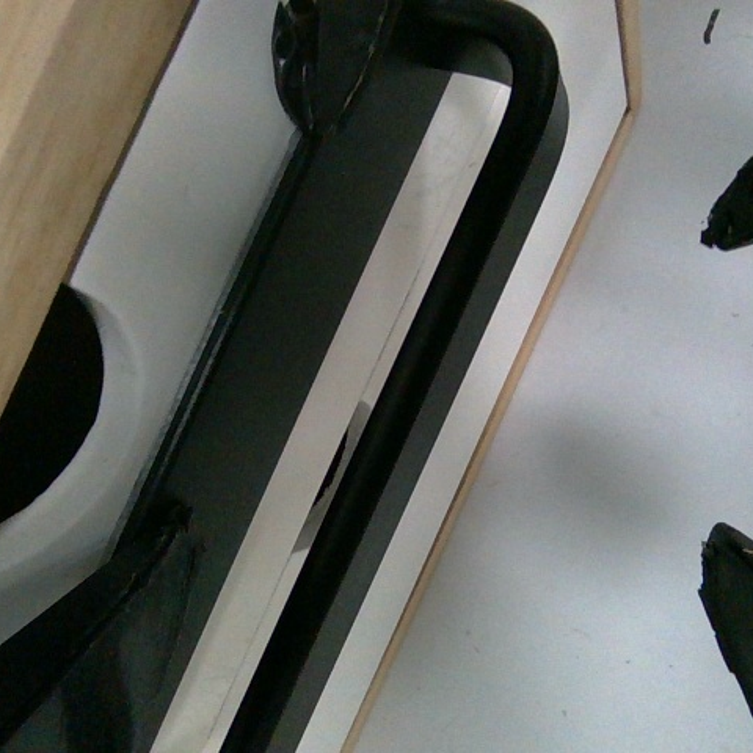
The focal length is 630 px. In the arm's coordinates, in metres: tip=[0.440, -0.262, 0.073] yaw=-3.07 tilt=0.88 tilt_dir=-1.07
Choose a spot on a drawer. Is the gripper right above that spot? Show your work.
Drawer: pixel (198, 220)
Spot straight below the gripper: (586, 537)
Gap right in the image ≈ -0.019 m
Gap up in the image ≈ 0.038 m
Image right, in the arm's axes = (cos(yaw), sin(yaw)) = (cos(-3.07), sin(-3.07)) = (-0.997, -0.072)
Image up, in the arm's axes = (-sin(yaw), cos(yaw)) = (0.072, -0.997)
Move = gap right · image right + gap up · image up = -0.019 · (-0.997, -0.072) + 0.038 · (0.072, -0.997) = (0.022, -0.037) m
Target = tip + move = (0.440, -0.262) + (0.022, -0.037) = (0.462, -0.299) m
Distance to move = √(0.022² + (-0.037)²) = 0.043 m
Lined up (within 0.02 m)? 0.043 ≥ 0.02, so no
